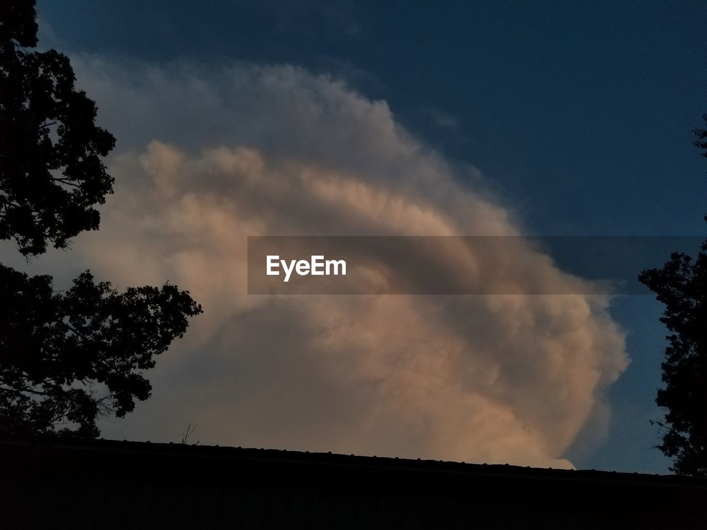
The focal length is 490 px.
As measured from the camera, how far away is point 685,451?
2894 cm

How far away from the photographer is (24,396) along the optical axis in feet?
57.4

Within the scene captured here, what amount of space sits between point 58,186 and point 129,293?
14.9 ft

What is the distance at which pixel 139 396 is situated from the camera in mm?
18953

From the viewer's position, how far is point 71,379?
1819 cm

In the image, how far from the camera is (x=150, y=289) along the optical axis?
18.9 m

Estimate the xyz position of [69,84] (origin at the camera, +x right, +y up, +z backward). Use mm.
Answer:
(-9744, 6195, -16828)

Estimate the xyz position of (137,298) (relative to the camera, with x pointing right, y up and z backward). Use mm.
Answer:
(-8339, -1289, -18891)

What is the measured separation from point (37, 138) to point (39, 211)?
244 centimetres

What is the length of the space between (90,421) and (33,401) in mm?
2024

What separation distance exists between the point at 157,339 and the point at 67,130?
818cm

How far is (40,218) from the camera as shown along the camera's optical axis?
1686cm

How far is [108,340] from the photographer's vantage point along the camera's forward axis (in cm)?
1891

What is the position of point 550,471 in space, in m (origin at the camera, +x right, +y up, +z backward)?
(4.47, -4.67, -11.08)

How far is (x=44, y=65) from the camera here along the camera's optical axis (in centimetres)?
1627

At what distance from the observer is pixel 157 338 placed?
19109mm
